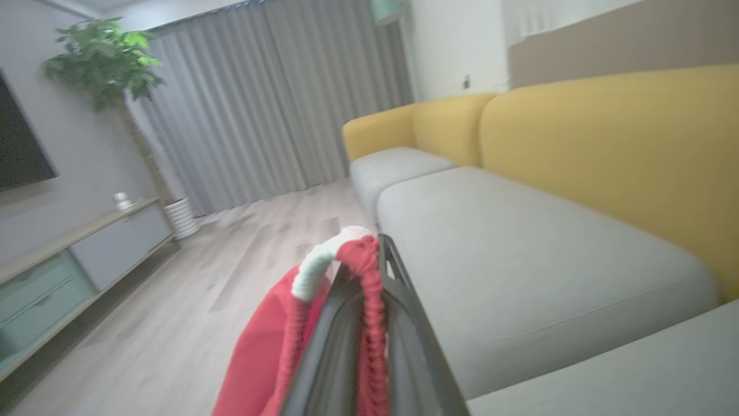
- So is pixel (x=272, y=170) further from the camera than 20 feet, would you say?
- nope
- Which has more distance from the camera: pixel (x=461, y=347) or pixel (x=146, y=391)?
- pixel (x=146, y=391)
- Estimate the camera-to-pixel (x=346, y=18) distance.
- about 10 feet
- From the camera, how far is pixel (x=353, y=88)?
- about 11 feet
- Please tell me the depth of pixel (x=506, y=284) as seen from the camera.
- about 2 feet
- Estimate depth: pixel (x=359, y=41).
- about 10 feet
